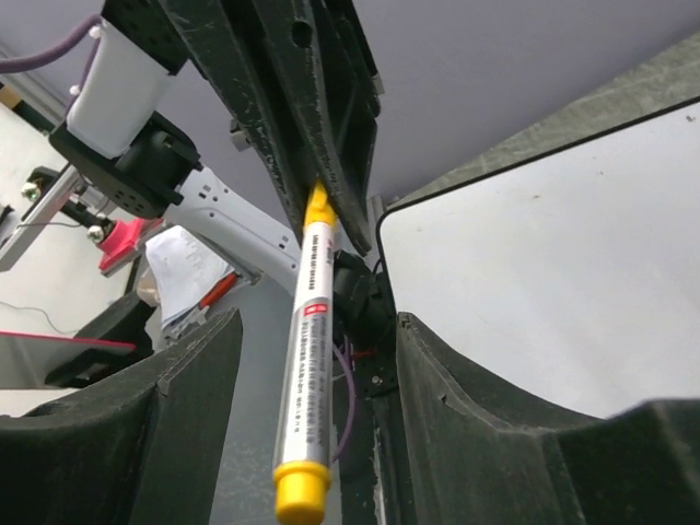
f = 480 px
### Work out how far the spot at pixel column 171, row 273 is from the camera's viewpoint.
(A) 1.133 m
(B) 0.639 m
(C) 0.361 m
(A)

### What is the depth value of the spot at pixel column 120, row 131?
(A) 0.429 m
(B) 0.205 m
(A)

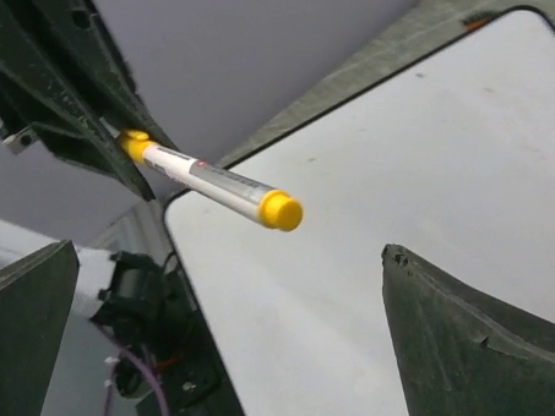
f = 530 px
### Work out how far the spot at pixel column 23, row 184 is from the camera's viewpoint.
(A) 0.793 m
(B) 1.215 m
(A)

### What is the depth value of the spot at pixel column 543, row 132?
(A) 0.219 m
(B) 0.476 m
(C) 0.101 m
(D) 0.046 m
(B)

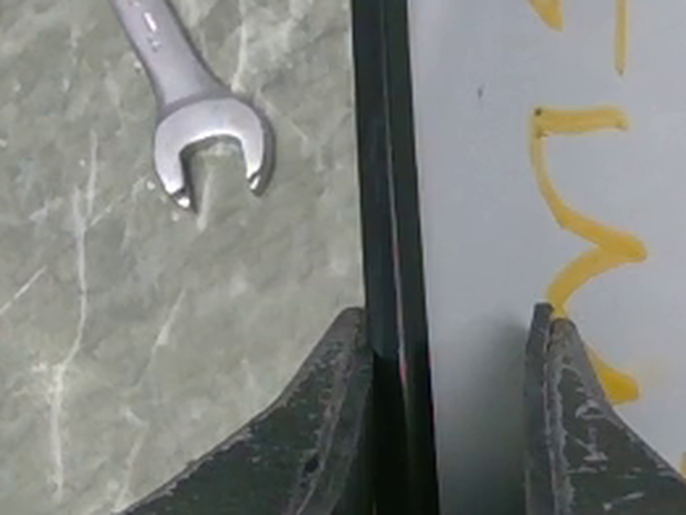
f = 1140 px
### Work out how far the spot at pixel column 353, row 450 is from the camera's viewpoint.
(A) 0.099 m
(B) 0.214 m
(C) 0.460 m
(A)

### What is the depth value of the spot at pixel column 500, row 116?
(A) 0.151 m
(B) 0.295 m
(A)

